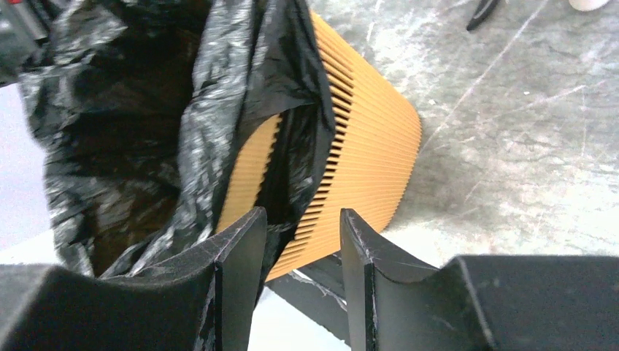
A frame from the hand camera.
How much lateral travel brings the tool tip in line with the trash bin at [374, 146]? Report lengths in centimeters.
Answer:
It's 5.9 centimetres to the right.
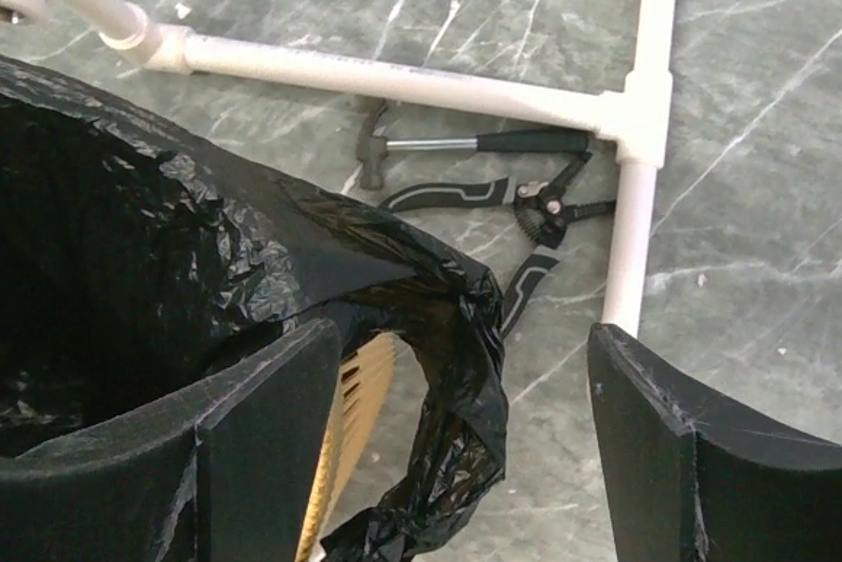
How much lateral travel brings the tool tip in line with the hammer at [549, 141]? Report lengths in centimeters.
Answer:
It's 5.1 centimetres to the right.
